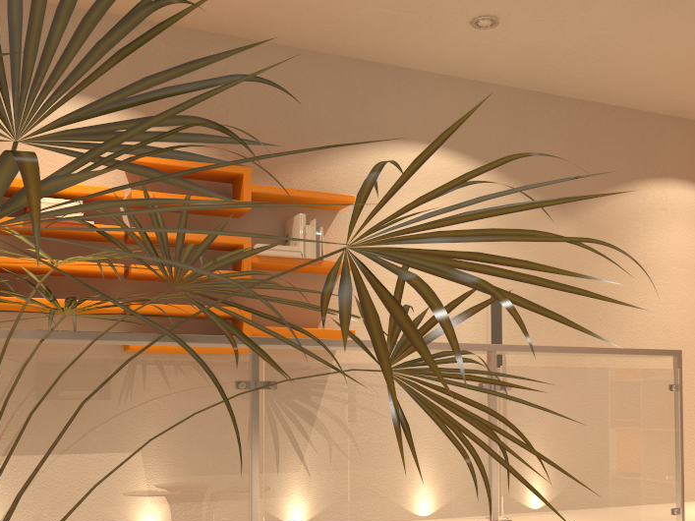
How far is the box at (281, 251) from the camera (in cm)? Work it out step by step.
Opposite edges: (254, 247), (302, 250)
True size ~ 24.7 cm
Size in the image = sqrt((302 - 254)**2 + (250 - 247)**2) = 48 px
Focal length ~ 870 px
Distance from the camera = focal length * true size / size in the image = 870 * 24.7 / 48 = 447.7 cm
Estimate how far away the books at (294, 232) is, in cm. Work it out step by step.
Opposite edges: (302, 213), (300, 255)
True size ~ 22.3 cm
Size in the image = sqrt((302 - 300)**2 + (255 - 213)**2) = 42 px
Distance from the camera = focal length * true size / size in the image = 870 * 22.3 / 42 = 461.9 cm
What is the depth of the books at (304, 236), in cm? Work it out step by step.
Opposite edges: (304, 215), (304, 257)
True size ~ 22.3 cm
Size in the image = 257 - 215 = 42 px
Distance from the camera = focal length * true size / size in the image = 870 * 22.3 / 42 = 461.9 cm
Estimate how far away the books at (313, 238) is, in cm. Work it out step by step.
Opposite edges: (313, 219), (313, 259)
True size ~ 21.0 cm
Size in the image = 259 - 219 = 40 px
Distance from the camera = focal length * true size / size in the image = 870 * 21.0 / 40 = 456.8 cm
